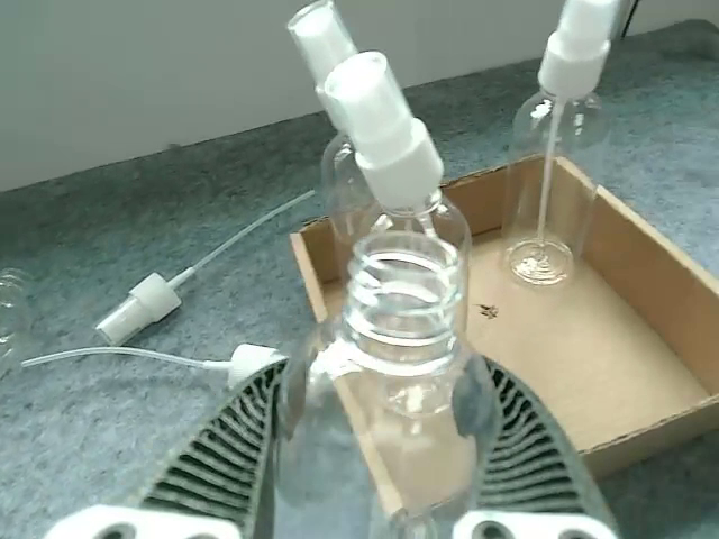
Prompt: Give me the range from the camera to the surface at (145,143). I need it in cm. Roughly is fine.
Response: 43cm

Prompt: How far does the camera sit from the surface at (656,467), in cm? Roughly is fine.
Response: 20cm

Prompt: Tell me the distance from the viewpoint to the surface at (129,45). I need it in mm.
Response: 380mm

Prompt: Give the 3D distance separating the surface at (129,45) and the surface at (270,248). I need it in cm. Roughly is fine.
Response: 20cm

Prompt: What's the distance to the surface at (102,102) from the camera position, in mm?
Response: 401mm

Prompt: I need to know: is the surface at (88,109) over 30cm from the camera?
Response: yes

